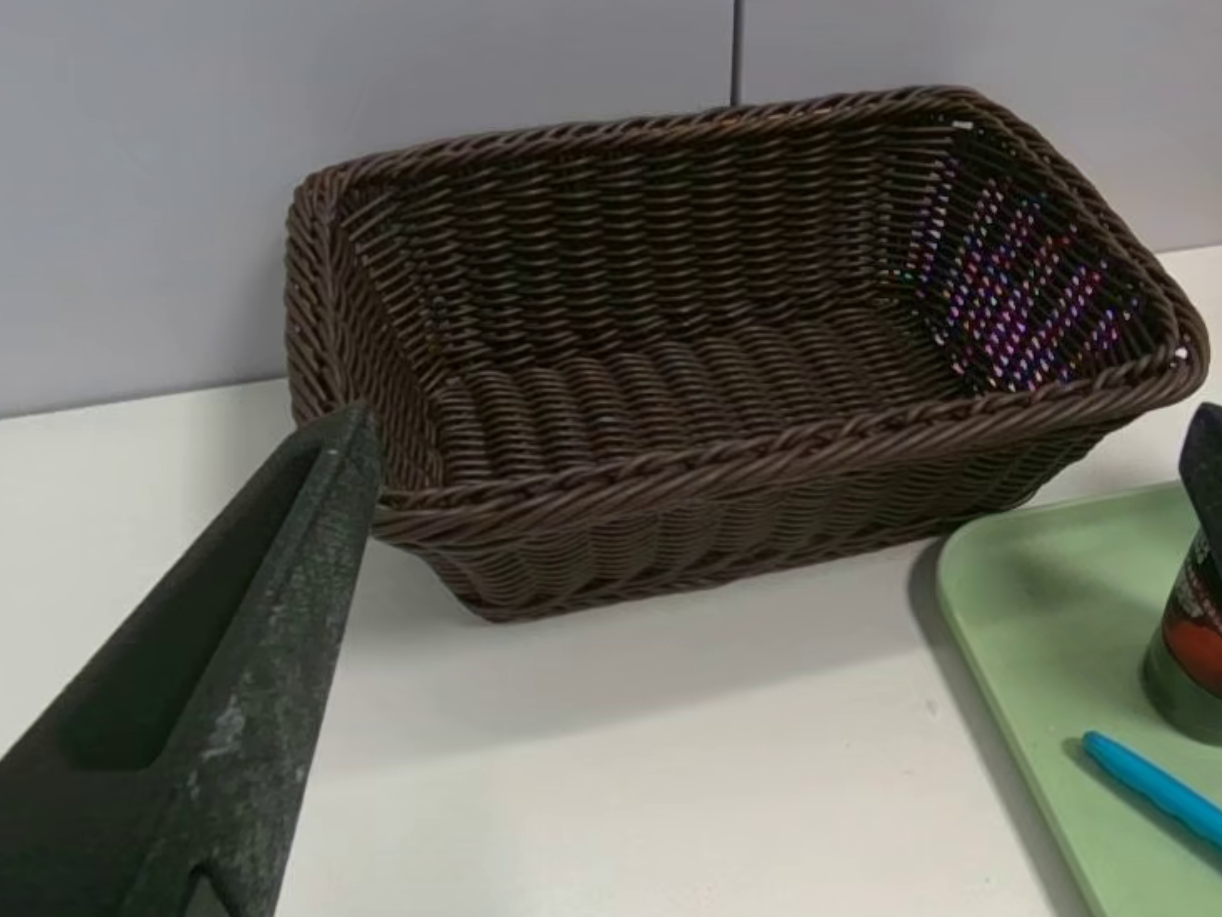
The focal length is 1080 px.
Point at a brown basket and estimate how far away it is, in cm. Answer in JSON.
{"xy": [736, 339], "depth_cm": 49.1}
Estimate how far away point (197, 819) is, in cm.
7.3
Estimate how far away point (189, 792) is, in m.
0.072
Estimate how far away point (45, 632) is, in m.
0.392
